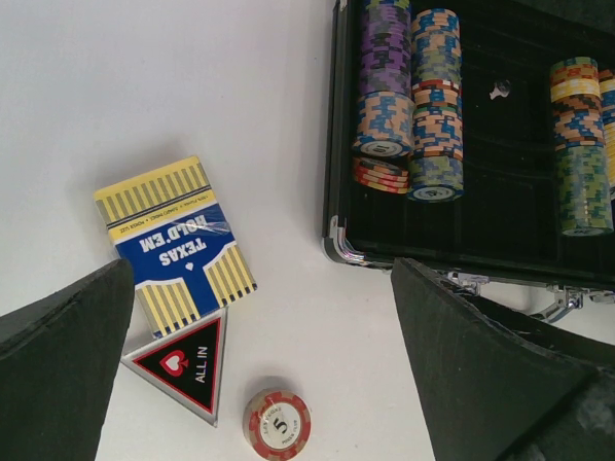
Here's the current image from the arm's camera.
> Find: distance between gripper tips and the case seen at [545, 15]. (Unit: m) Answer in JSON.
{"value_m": 0.375}
